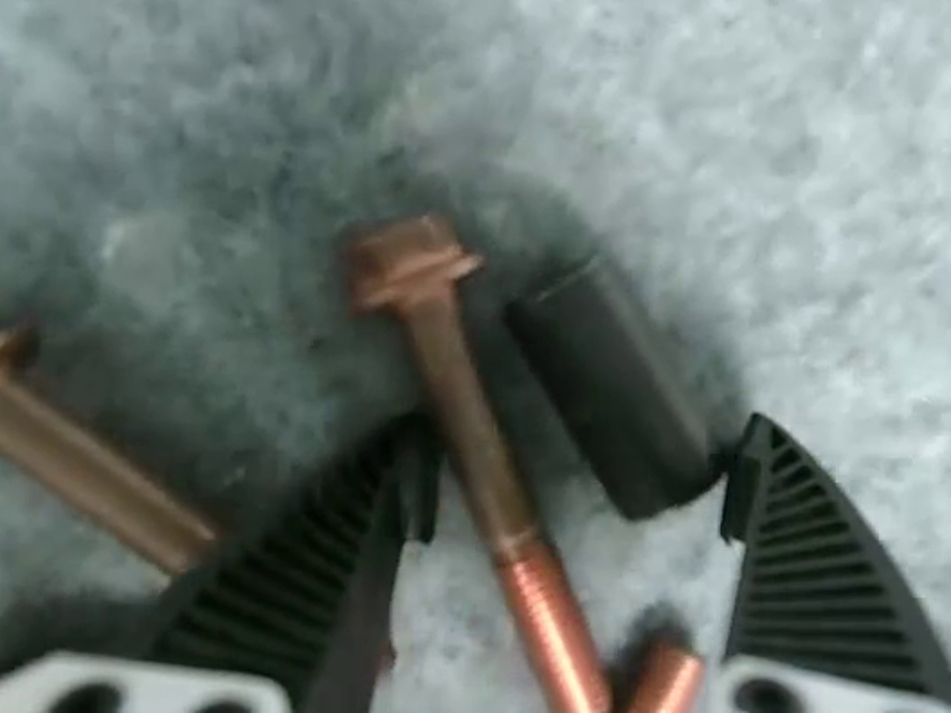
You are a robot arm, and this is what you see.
Prompt: Now find how far the copper bolt at (460, 391) is from the black sleeve at (611, 379). Use centimeters. Just the number.
Response: 2.0

Prompt: How long is the black sleeve physically, in centimeters? Just the number.
Response: 3.5

Prompt: Estimate the black sleeve's real width, not how big it looks in the image. Use centimeters. Just the number.
Response: 1.6

Prompt: What is the distance between the camera and the copper bolt, in centimeters? Just the number.
Response: 10.8

Prompt: Depth reading at the black sleeve, in centimeters? Just the number.
Response: 10.7

